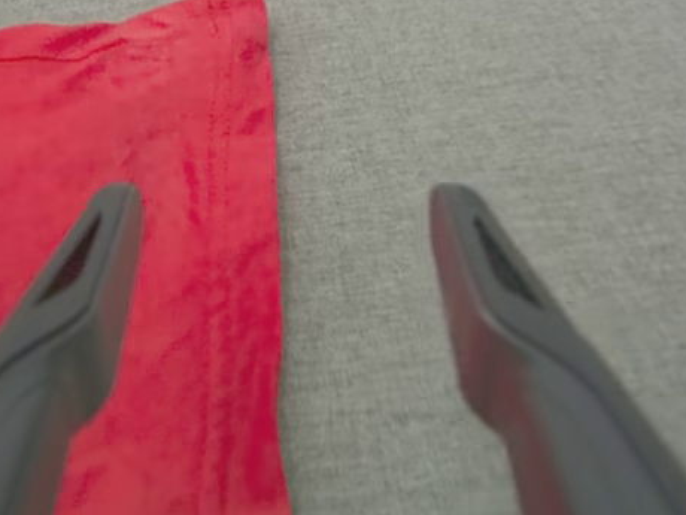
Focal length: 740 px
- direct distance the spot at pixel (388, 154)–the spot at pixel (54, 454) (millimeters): 139
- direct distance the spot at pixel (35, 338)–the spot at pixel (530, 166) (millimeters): 149
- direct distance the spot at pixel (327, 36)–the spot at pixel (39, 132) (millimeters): 94
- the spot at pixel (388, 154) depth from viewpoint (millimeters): 199
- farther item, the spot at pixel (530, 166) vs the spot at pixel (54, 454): spot at pixel (530, 166)
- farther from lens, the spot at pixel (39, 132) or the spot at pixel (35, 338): spot at pixel (39, 132)
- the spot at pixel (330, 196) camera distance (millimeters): 190
